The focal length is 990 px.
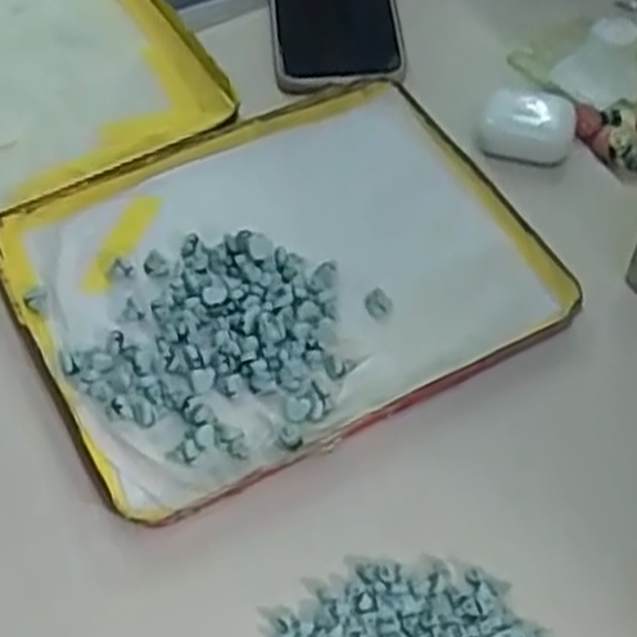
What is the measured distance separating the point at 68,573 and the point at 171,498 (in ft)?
0.17

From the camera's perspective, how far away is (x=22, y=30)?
65.5 cm

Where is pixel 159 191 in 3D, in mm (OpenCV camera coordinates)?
(-88, -70, 558)

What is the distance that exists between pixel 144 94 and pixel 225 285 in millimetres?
169

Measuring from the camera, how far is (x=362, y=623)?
0.39 meters

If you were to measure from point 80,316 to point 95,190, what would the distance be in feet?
0.28

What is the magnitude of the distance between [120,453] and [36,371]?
7.0cm

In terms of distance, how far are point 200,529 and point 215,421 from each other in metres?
0.05

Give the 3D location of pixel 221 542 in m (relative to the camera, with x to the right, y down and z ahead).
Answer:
(-0.041, 0.095, 0.417)

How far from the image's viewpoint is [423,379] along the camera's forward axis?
1.527ft

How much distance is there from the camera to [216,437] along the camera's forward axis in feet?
1.46

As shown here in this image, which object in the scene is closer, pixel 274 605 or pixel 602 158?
pixel 274 605

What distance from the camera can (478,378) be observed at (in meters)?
0.47

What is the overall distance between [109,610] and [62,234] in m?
0.22

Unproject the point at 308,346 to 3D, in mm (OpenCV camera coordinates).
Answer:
(-5, 13, 475)

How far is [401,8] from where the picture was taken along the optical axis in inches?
26.17

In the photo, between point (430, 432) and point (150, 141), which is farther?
point (150, 141)

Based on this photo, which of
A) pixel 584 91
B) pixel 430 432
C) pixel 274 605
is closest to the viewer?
pixel 274 605

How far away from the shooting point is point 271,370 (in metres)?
0.47

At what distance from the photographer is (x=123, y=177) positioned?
551mm

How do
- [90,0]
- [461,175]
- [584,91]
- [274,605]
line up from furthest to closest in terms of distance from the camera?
[90,0], [584,91], [461,175], [274,605]

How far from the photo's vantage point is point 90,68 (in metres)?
0.62

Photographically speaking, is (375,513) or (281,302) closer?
(375,513)
